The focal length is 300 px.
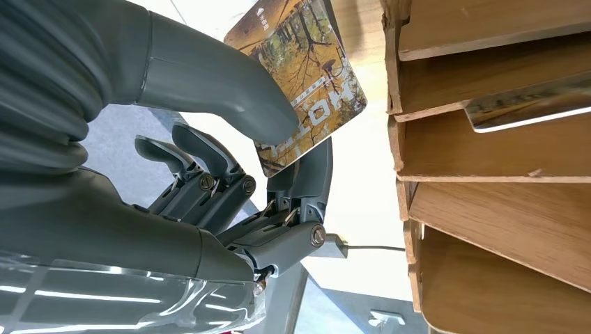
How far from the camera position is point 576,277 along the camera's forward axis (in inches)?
5.32

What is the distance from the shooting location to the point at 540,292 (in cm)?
15.0

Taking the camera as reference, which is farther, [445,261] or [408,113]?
[445,261]

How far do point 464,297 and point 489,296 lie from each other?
0.012 metres

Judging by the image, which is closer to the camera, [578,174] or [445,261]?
[578,174]

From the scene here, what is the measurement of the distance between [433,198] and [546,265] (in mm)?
58

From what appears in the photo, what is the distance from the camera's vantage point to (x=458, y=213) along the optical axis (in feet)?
0.475

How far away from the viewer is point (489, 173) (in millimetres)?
119

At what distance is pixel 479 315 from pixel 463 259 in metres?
0.030

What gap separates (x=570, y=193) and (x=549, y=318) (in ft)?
0.200

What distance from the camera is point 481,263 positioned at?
16.7cm

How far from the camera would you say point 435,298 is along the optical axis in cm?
16.3

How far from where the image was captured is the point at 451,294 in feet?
0.529

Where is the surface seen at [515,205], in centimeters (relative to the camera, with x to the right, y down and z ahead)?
(10.7, 1.7, 14.4)

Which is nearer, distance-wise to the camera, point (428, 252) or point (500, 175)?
point (500, 175)

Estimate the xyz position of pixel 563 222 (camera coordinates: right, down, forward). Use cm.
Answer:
(12.7, 2.4, 14.1)

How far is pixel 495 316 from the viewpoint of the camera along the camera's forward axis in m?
0.149

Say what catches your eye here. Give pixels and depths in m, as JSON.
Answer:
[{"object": "card box", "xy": [488, 202], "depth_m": 0.145}]
